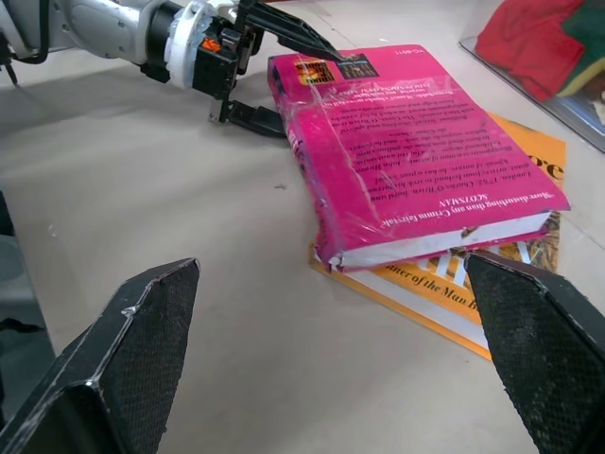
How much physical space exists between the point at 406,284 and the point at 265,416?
12.8cm

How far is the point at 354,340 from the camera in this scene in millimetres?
236

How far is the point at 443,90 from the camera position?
0.332 metres

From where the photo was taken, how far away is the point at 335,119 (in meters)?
0.295

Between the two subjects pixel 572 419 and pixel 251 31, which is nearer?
pixel 572 419

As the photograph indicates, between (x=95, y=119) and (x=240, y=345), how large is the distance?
0.235 metres

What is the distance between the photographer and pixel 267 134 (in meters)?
0.332

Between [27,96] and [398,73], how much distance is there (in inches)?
13.10

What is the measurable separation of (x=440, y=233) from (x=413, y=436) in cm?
12.0

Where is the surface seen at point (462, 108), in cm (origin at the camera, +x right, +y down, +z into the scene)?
(14.3, -10.2, 31.8)

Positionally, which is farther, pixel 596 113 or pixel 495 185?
pixel 596 113

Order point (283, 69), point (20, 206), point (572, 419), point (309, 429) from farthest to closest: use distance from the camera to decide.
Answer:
point (283, 69) > point (20, 206) > point (309, 429) > point (572, 419)

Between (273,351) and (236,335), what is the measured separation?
2.5 cm

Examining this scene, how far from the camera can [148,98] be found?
0.343 m

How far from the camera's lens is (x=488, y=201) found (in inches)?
9.99

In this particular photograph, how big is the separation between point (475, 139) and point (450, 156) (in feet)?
0.113

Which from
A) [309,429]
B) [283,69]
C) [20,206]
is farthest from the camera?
[283,69]

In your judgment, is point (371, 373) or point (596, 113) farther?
point (596, 113)

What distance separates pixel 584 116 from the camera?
0.410m

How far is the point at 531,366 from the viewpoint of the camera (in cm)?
7.3

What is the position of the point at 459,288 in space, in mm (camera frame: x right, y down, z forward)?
(113, 43, 256)

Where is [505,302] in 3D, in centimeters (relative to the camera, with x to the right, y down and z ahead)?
(4.7, 1.7, 8.3)

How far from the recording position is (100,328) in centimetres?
6.4
